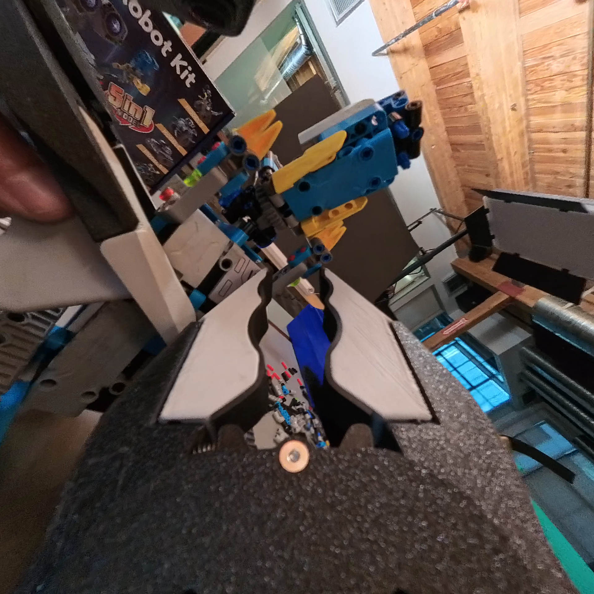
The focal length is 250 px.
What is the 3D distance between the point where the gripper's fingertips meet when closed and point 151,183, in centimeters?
37.3

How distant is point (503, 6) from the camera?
207.9 cm

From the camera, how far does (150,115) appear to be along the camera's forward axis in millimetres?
345

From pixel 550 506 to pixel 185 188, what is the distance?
7374mm

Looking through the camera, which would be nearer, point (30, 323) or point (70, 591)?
point (70, 591)

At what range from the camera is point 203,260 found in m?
0.125

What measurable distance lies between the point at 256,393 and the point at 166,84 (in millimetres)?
433

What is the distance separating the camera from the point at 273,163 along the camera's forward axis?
13.8 cm

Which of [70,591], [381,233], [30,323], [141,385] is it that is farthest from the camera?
[381,233]

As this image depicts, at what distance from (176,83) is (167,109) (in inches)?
1.35

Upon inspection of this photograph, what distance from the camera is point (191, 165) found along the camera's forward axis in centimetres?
42.9

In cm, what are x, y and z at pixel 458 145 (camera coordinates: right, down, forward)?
(238.2, -224.1, 368.7)

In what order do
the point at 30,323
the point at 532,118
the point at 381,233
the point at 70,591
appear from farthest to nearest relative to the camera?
1. the point at 532,118
2. the point at 381,233
3. the point at 30,323
4. the point at 70,591

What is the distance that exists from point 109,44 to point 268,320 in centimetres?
50.6

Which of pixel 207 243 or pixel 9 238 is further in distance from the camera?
pixel 207 243

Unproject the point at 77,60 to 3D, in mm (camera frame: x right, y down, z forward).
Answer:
(-79, -85, 90)

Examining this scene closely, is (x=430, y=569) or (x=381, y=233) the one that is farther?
(x=381, y=233)

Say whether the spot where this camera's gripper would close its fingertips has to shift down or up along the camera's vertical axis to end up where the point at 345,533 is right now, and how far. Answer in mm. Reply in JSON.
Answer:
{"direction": "down", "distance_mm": 55}

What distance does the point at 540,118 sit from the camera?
2515mm

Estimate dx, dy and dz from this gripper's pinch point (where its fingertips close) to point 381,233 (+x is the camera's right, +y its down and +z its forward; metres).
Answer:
(0.199, -0.134, 0.429)

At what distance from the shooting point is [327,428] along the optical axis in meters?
0.476

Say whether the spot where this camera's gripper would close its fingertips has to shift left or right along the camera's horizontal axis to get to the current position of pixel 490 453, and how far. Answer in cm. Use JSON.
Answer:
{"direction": "right", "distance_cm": 4.4}

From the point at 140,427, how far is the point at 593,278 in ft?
2.994

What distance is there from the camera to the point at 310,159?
11.4 cm

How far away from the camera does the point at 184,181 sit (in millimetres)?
108

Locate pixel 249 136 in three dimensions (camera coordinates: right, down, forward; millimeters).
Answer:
(-20, -67, 104)
